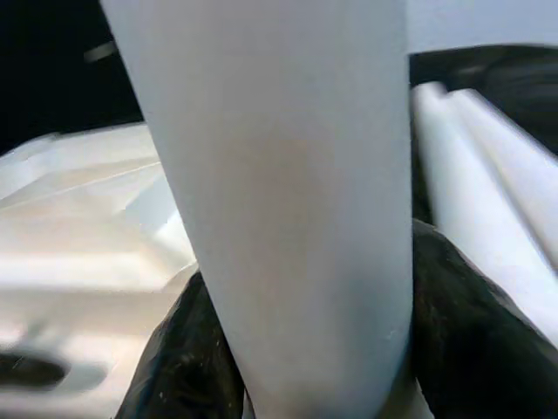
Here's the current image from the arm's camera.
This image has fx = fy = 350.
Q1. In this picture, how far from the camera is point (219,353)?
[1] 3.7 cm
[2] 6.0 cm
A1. 2

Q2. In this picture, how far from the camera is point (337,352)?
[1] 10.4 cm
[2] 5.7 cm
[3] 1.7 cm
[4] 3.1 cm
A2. 2

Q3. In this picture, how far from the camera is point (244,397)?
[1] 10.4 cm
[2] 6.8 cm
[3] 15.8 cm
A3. 2

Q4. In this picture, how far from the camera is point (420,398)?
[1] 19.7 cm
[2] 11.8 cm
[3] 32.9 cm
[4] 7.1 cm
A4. 4

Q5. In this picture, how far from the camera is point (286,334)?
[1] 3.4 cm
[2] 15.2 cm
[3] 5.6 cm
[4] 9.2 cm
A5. 3

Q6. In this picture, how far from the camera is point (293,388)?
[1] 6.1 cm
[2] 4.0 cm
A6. 1

